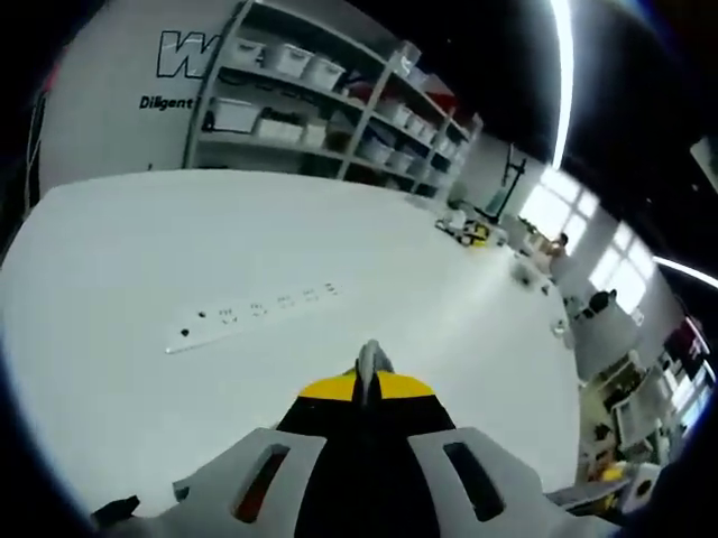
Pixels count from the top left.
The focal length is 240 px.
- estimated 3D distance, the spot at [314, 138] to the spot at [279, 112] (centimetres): 50.7
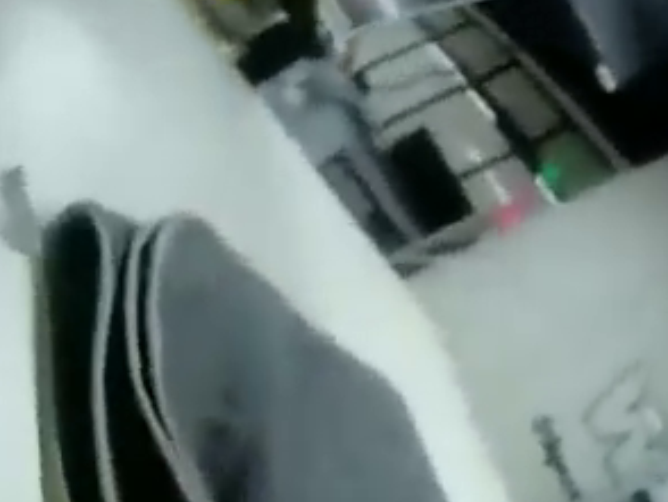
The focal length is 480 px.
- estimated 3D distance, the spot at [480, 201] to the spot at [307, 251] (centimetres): 358.9
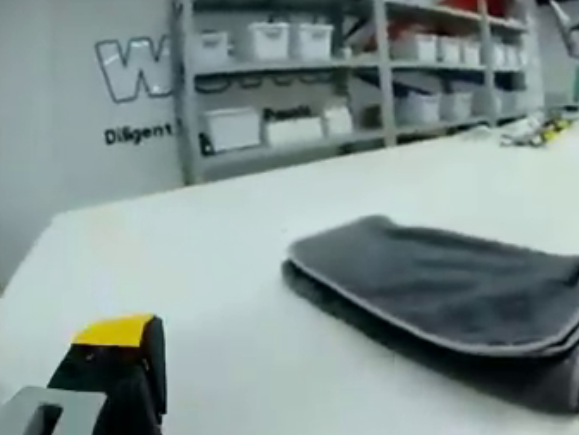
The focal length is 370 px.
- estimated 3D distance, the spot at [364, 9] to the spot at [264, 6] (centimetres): 92.4
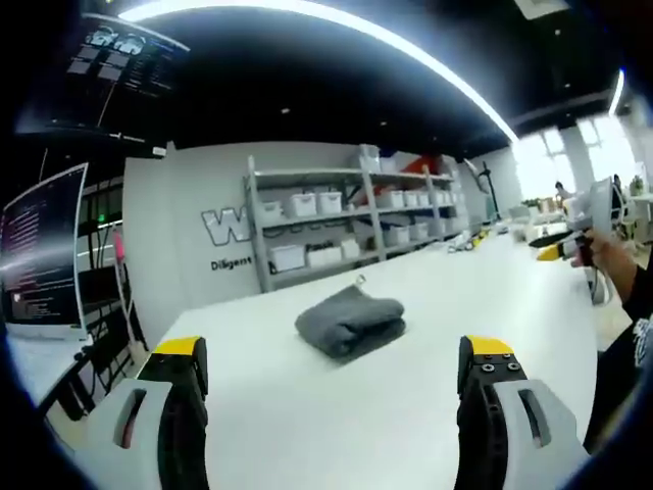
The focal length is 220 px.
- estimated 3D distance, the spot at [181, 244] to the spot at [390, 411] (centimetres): 271.6
